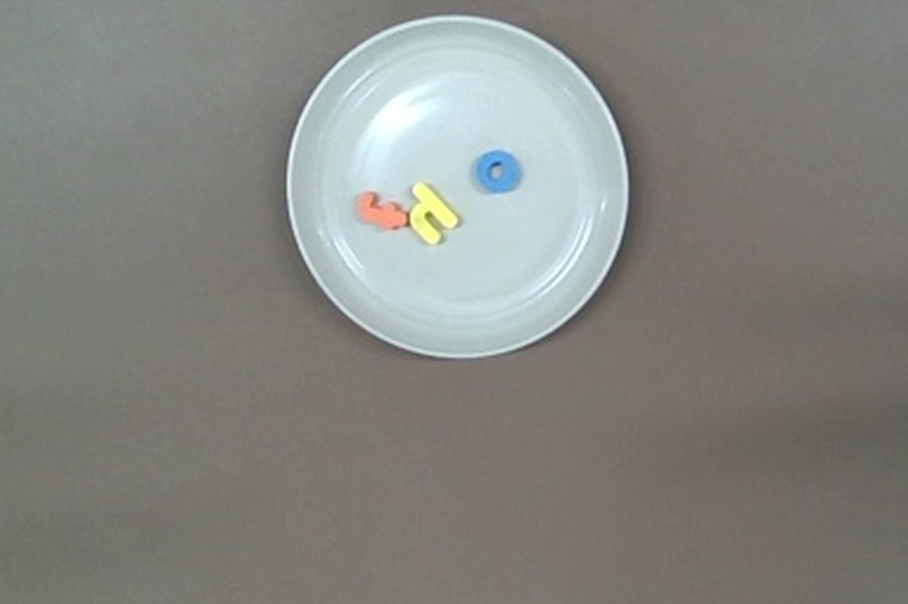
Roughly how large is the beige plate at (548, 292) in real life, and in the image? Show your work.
Actual size ≈ 19.9 cm
Opposite edges: (458, 17), (458, 358)
Size in pixels = 358 - 17 = 341 px
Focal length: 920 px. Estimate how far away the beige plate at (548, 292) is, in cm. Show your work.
Distance = focal length * actual size / size in pixels = 920 * 19.9 / 341 = 53.7 cm
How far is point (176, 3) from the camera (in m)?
0.532
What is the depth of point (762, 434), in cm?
59.5
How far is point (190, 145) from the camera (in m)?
0.549
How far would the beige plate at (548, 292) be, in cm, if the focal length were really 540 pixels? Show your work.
Distance = focal length * actual size / size in pixels = 540 * 19.9 / 341 = 31.5 cm
